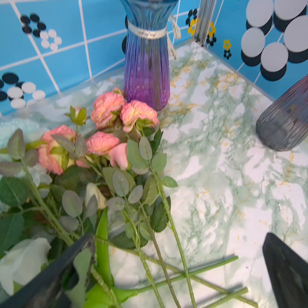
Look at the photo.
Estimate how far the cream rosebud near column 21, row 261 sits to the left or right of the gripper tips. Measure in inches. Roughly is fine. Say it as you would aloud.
Seven inches to the left.
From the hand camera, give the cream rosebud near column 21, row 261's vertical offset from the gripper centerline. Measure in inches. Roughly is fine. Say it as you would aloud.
Five inches down.
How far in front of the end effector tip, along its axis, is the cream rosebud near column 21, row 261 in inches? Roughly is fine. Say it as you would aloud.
Two inches.
